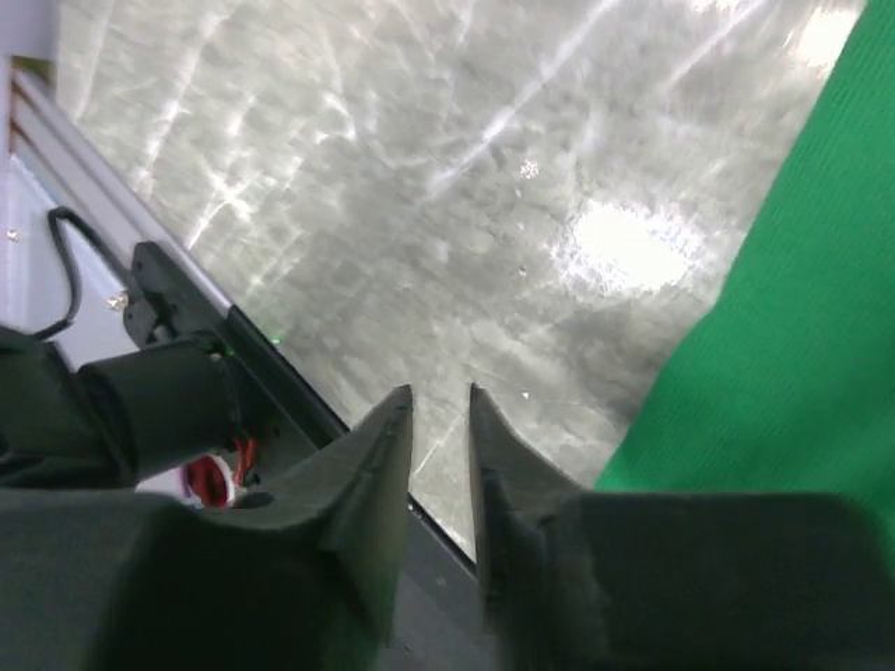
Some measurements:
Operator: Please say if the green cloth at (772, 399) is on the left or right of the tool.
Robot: That's right.
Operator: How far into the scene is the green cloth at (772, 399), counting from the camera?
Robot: About 15.0 cm.
